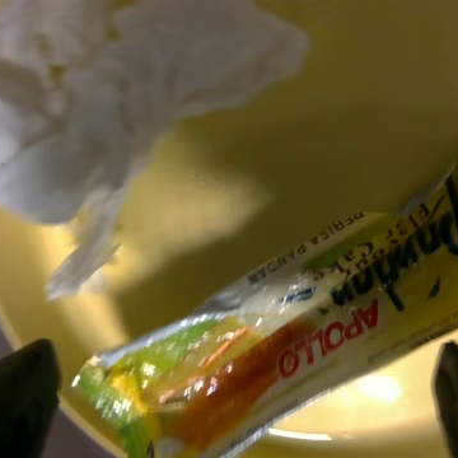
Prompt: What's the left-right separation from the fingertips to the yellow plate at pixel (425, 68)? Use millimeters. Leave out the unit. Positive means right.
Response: 45

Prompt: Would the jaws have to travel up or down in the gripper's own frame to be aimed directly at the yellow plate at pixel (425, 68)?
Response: up

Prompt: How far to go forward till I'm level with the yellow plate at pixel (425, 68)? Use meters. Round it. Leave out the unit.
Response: 0.04

